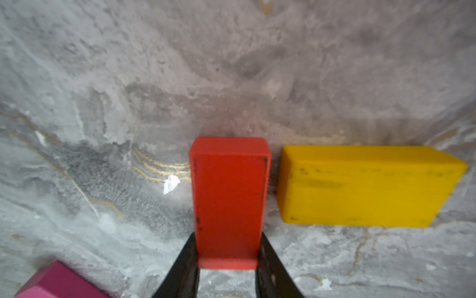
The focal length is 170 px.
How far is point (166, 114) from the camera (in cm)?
6.8
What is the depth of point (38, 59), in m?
0.062
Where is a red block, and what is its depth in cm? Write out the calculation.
Position in the image: (237, 227)
Edge pixels: (193, 202), (264, 204)
Span in pixels = sqrt((264 - 193)^2 + (204 - 202)^2) = 71 px
Physical span ≈ 2.7 cm
Depth = focal length * physical span / span in pixels = 170 * 2.7 / 71 = 6.5 cm
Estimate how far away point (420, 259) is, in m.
0.095
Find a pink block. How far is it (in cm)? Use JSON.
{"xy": [55, 281], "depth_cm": 10.7}
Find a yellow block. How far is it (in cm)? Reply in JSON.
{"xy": [352, 185], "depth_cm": 6.0}
